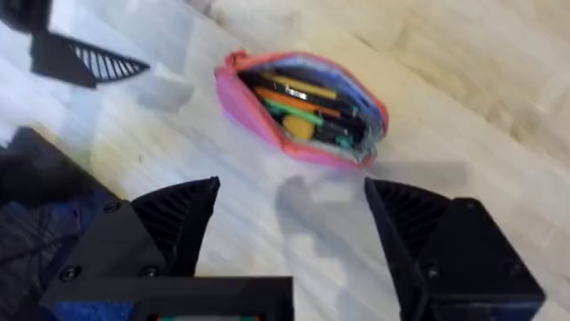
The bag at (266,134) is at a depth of 37.6 centimetres.
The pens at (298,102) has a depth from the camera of 40.3 centimetres.
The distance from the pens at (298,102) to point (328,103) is 3.6 centimetres.
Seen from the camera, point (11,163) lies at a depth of 37.2 centimetres.
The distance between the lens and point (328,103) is 40.4 centimetres.
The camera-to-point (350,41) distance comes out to 43.7 centimetres.
